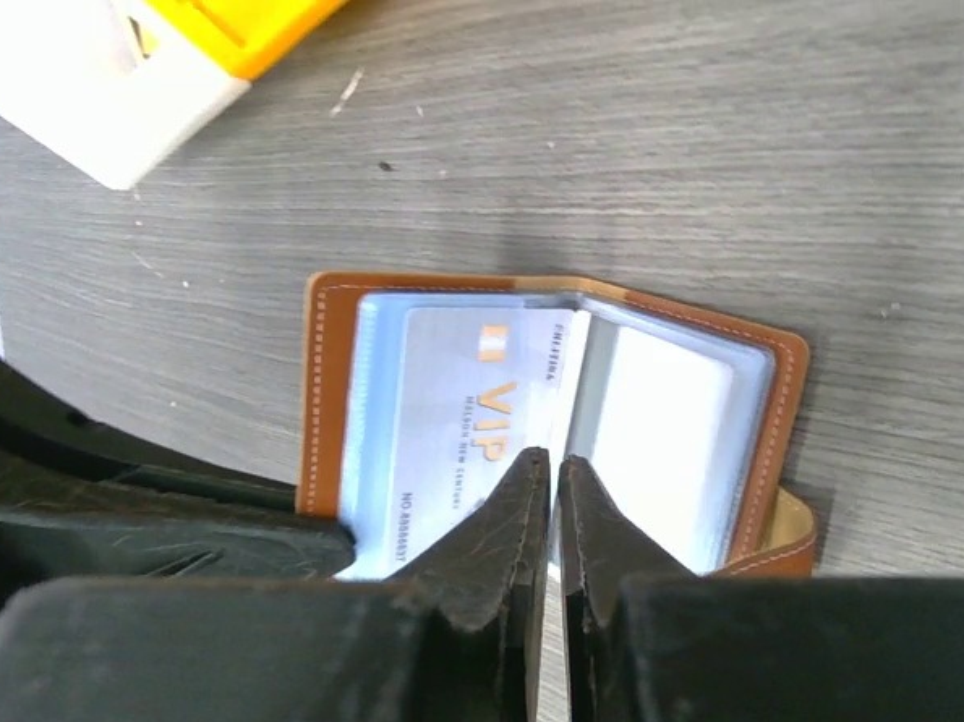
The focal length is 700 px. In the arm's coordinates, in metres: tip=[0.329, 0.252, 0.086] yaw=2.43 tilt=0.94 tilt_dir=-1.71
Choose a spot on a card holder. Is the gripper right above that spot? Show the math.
Card holder: pixel (645, 384)
Spot straight below the gripper: (684, 427)
Error right in the image: about -0.014 m
Error up in the image: about 0.012 m
Image right, in the arm's axes = (cos(yaw), sin(yaw)) = (cos(2.43), sin(2.43)) = (-0.757, 0.653)
Image up, in the arm's axes = (-sin(yaw), cos(yaw)) = (-0.653, -0.757)
Move = error right * image right + error up * image up = -0.014 * (-0.757, 0.653) + 0.012 * (-0.653, -0.757) = (0.003, -0.018) m
New position = tip + move = (0.329, 0.252) + (0.003, -0.018) = (0.332, 0.234) m
Distance to move = sqrt(0.003^2 + (-0.018)^2) = 0.018 m
Lined up (within 0.02 m)? 0.018 < 0.02, so yes
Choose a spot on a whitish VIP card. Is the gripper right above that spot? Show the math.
Whitish VIP card: pixel (493, 356)
Spot straight below the gripper: (684, 427)
Error right in the image: about -0.048 m
Error up in the image: about 0.019 m
Image right, in the arm's axes = (cos(yaw), sin(yaw)) = (cos(2.43), sin(2.43)) = (-0.757, 0.653)
Image up, in the arm's axes = (-sin(yaw), cos(yaw)) = (-0.653, -0.757)
Move = error right * image right + error up * image up = -0.048 * (-0.757, 0.653) + 0.019 * (-0.653, -0.757) = (0.024, -0.046) m
New position = tip + move = (0.329, 0.252) + (0.024, -0.046) = (0.353, 0.206) m
Distance to move = sqrt(0.024^2 + (-0.046)^2) = 0.052 m
Lined up (within 0.02 m)? 0.052 >= 0.02, so no
